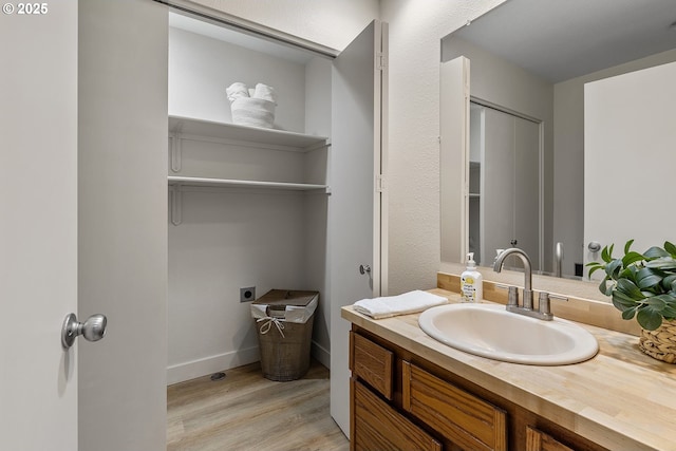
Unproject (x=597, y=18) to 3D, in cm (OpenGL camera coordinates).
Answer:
(85, 68, -102)

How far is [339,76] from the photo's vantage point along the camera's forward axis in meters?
1.71

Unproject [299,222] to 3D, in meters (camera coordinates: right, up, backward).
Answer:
(-0.34, 0.03, -2.74)

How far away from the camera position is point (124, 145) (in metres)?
1.24

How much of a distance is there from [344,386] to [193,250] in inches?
55.9

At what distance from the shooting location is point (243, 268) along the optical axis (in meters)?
2.48

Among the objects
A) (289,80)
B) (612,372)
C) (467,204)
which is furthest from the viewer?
(289,80)

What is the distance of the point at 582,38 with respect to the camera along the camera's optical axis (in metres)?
1.06

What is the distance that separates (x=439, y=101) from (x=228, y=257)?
5.99 feet

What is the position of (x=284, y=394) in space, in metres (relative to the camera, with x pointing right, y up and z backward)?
(-0.35, -1.12, -2.06)

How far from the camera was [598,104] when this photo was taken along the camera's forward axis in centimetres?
102

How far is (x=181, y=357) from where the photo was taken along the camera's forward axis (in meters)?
2.23

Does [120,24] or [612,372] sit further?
[120,24]

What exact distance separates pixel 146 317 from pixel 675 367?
1.69 m

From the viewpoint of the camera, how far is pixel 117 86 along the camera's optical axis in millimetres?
1226

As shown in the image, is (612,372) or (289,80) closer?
(612,372)

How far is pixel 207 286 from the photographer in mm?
2332

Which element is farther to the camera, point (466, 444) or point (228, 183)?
point (228, 183)

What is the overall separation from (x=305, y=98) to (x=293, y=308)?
5.81 ft

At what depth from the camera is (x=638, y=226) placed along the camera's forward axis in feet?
3.09

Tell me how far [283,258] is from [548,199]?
1995 millimetres

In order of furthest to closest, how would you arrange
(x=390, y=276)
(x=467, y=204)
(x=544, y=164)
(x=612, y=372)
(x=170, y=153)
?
(x=170, y=153), (x=390, y=276), (x=467, y=204), (x=544, y=164), (x=612, y=372)

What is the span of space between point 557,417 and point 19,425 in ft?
2.83
